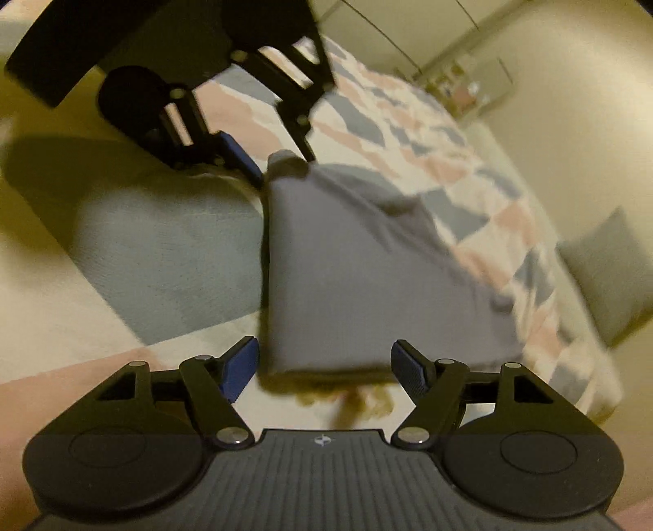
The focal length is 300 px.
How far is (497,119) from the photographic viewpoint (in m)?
1.437

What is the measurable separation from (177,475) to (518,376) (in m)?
0.094

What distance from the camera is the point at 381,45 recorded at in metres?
1.378

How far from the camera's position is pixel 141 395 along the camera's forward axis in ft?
0.211

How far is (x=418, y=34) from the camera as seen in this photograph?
1.300 m

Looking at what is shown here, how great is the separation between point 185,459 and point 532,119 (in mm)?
1978

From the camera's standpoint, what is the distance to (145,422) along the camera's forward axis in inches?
2.09

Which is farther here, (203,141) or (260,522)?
(203,141)

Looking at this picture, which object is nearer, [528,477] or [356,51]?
[528,477]

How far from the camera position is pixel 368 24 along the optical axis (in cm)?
127.9

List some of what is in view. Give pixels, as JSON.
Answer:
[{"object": "grey-violet folded garment", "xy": [359, 278]}]

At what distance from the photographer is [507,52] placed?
4.191 feet

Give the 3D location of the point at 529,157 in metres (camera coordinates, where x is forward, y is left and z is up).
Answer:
(1.295, -1.086, 0.681)

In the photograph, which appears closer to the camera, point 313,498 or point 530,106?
point 313,498

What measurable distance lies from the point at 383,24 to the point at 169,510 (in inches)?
78.56

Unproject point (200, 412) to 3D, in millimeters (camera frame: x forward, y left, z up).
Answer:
(64, 31, -31)

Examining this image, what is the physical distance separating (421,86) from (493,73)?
1.682 ft

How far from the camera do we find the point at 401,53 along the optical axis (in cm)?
141.0
